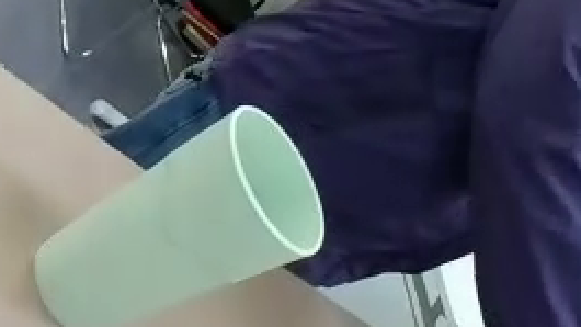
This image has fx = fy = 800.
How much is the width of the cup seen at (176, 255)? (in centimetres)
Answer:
8 cm
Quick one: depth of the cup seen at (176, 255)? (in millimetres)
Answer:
416 mm
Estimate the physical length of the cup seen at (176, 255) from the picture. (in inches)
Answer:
7 in
